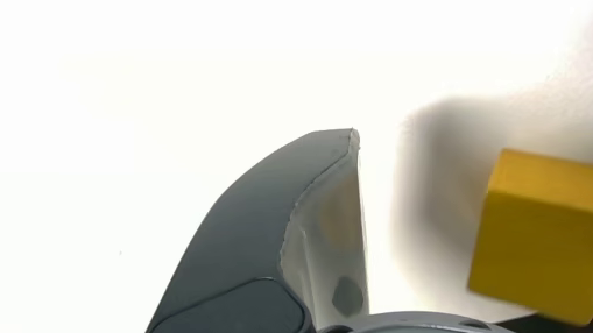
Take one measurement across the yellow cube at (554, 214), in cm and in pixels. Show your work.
Actual size ≈ 5.3 cm
Endpoints: (531, 308), (568, 161)
Apparent size = √((568 − 531)² + (308 − 161)²) = 152 px
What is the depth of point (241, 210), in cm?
8.9
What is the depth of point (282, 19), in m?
0.189
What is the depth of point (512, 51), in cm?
16.0
